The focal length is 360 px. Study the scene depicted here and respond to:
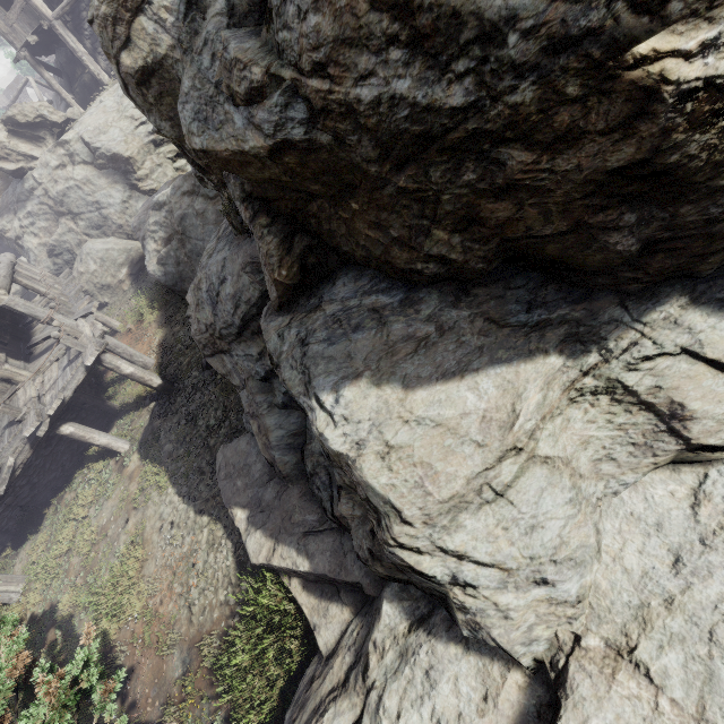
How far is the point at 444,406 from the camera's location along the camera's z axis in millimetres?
3322

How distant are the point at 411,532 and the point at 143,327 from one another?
15.4 metres

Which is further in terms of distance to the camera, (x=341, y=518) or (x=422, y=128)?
(x=341, y=518)

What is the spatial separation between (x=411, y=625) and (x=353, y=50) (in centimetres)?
503

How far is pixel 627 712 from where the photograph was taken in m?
2.62

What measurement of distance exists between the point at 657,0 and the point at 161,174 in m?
20.9

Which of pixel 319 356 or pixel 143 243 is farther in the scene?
pixel 143 243

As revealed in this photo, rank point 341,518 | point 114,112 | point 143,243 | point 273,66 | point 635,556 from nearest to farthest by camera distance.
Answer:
1. point 273,66
2. point 635,556
3. point 341,518
4. point 143,243
5. point 114,112

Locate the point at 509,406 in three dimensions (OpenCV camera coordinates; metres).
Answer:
(1.32, 0.40, 3.23)

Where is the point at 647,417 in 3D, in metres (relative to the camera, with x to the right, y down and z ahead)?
(2.51, 0.49, 3.18)

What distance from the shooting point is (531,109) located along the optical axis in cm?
196

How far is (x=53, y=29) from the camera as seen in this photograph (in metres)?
17.8

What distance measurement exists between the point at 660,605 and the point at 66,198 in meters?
24.7

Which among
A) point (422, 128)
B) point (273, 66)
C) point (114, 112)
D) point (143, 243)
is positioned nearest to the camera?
point (422, 128)

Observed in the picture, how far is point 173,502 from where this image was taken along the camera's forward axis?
8898 millimetres

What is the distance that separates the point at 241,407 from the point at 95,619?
18.6 feet

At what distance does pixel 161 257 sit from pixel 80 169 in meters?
9.20

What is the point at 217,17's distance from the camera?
2.69 m

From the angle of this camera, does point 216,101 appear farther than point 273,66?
Yes

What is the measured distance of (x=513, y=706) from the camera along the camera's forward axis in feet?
10.2

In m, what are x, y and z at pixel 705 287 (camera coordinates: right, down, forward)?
(2.86, -0.62, 3.02)

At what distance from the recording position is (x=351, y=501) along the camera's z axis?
14.9ft

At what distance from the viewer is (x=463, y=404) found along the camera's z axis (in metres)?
3.30
